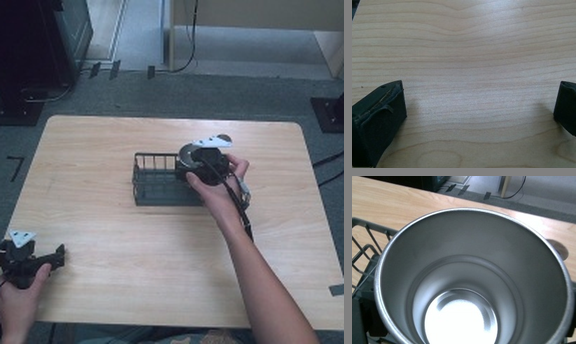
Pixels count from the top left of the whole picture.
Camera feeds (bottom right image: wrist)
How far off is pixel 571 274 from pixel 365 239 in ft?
1.168

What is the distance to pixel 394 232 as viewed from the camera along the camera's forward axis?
14.6 cm

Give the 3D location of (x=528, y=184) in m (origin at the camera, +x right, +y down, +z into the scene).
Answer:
(0.703, -0.840, 1.735)

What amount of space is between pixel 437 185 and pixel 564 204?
1.250m

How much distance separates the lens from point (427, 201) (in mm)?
348

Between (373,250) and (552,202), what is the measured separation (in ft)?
5.738

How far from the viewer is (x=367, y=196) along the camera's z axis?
35.3 cm

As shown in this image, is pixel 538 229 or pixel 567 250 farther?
pixel 538 229

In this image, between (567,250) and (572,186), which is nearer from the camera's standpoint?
(567,250)

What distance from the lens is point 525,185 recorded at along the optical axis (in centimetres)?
171.6

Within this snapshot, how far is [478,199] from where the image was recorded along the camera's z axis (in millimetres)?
1549

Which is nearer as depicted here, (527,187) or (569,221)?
(569,221)

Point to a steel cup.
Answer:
(475, 277)

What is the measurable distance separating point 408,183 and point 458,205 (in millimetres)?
1231

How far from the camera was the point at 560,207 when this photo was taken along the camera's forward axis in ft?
4.929

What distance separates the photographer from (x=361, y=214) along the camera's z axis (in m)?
0.314

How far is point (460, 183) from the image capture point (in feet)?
5.653

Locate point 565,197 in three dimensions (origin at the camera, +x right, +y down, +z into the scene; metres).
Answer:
(1.014, -0.628, 1.604)
